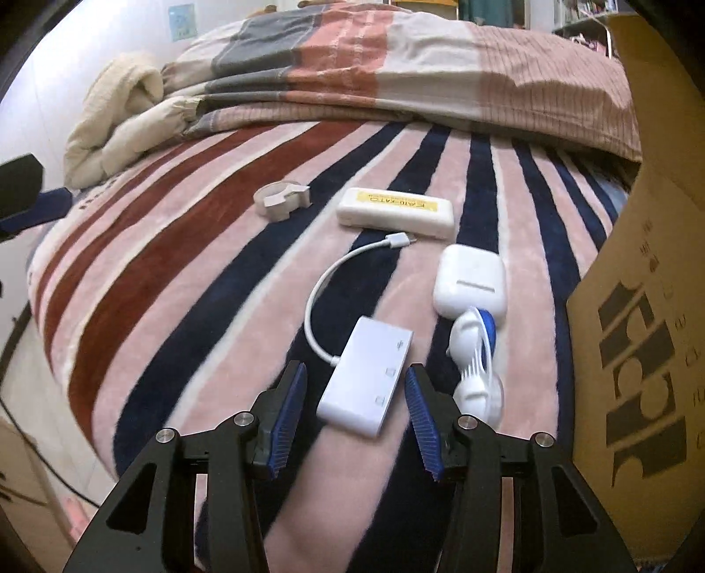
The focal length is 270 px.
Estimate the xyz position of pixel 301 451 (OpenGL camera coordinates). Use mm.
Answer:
(-21, -63, -101)

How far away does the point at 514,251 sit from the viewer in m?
0.168

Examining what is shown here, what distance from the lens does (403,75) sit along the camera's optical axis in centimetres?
30.1

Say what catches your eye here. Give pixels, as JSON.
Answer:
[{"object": "cardboard box", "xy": [639, 308]}]

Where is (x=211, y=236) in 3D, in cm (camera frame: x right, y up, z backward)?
(-11.0, 5.1, -19.1)

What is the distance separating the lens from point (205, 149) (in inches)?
13.65

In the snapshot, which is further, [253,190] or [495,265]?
[253,190]

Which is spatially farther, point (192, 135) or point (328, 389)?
point (192, 135)

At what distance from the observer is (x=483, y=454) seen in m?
0.060

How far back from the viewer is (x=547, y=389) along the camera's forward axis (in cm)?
10.6

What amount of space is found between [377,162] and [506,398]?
0.822 ft

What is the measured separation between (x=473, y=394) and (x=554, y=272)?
0.427 ft

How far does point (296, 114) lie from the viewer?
1.250ft

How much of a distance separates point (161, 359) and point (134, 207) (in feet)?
0.861

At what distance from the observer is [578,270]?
0.155 m

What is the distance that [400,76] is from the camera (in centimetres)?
30.4

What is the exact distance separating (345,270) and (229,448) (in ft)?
0.399
